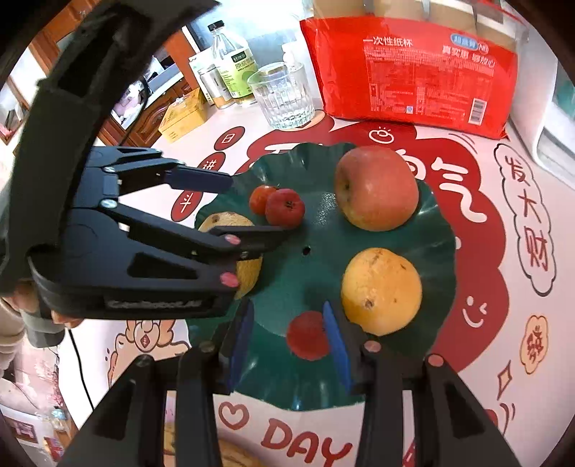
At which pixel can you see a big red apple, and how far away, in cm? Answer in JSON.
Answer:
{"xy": [376, 189], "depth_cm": 13.8}

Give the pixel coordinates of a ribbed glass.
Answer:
[283, 95]

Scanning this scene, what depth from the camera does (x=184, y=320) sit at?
19.9 centimetres

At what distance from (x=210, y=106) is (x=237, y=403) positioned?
1.913ft

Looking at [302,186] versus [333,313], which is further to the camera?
[302,186]

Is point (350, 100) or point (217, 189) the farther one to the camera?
point (350, 100)

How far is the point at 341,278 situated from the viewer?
167 mm

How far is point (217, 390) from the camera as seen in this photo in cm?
6.5

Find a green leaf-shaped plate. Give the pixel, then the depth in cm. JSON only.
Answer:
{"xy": [323, 244], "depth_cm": 18.3}

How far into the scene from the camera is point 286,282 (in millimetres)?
179

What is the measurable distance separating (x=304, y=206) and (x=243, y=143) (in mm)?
187

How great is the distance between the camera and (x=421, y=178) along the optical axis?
19.2cm

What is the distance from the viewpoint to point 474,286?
0.13 meters

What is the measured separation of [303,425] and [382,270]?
0.13 metres

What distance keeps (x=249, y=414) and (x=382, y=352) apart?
0.14m

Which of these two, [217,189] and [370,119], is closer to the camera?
[217,189]

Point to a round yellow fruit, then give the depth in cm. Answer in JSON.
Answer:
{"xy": [381, 291], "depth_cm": 11.0}

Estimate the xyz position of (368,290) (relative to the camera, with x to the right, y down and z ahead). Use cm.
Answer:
(4.4, 2.4, 11.4)

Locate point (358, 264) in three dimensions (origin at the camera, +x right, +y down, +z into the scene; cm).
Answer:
(4.1, 1.0, 12.5)

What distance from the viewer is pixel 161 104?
984 mm

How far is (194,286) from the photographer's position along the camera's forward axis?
2.87 inches

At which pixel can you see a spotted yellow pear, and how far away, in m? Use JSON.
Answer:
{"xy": [224, 219], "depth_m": 0.157}
